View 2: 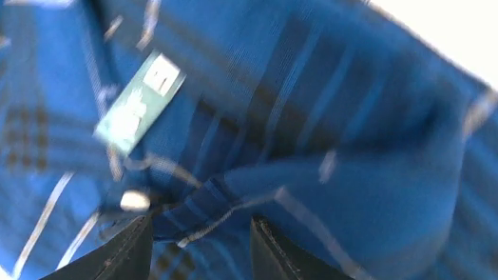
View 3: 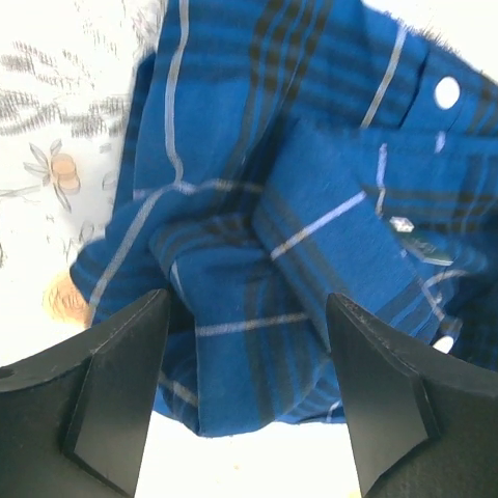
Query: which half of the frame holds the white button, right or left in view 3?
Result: right
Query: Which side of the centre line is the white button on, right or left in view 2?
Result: left
